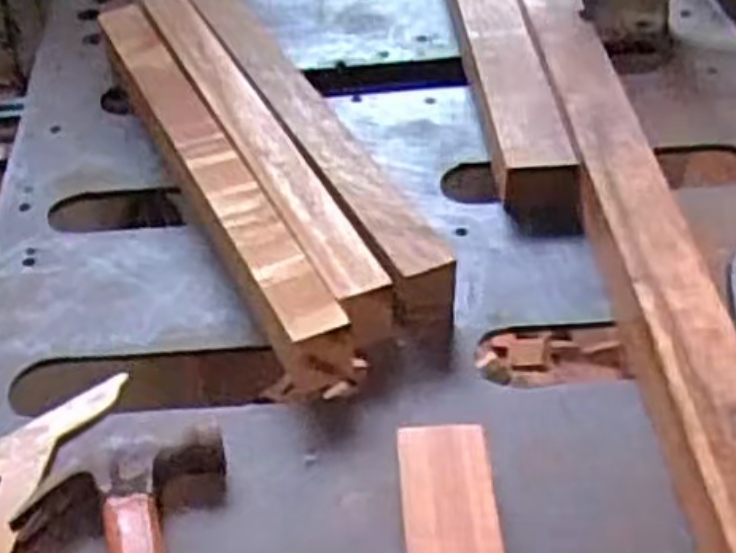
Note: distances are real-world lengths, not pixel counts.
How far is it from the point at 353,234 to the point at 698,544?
0.751 ft

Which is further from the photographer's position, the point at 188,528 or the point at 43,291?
the point at 43,291

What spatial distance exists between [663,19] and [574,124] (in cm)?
18.2

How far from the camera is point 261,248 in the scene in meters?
0.554

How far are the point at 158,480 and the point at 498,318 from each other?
0.674ft

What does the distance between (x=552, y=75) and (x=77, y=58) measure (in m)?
0.354

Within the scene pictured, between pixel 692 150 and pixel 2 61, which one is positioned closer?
pixel 692 150

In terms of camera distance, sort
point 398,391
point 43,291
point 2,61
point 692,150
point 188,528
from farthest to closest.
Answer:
point 2,61, point 692,150, point 43,291, point 398,391, point 188,528

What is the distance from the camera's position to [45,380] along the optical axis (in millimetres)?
543

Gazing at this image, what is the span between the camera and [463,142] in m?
0.680

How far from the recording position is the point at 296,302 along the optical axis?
52.0 centimetres

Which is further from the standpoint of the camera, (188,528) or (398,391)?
(398,391)

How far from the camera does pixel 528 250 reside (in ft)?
1.997

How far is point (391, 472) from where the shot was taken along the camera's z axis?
496 mm

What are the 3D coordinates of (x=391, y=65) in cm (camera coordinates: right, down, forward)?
(1.6, -15.0, 74.5)

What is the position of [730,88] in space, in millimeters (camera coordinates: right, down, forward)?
(236, -123, 706)

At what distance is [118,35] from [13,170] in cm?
12.6

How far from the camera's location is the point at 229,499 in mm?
479

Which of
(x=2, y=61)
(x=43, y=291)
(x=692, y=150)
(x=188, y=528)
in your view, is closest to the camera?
(x=188, y=528)

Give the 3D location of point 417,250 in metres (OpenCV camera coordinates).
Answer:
(0.025, -0.014, 0.548)

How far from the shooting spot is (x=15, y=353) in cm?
55.1

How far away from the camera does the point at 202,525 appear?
0.468m

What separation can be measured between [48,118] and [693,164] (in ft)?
1.414
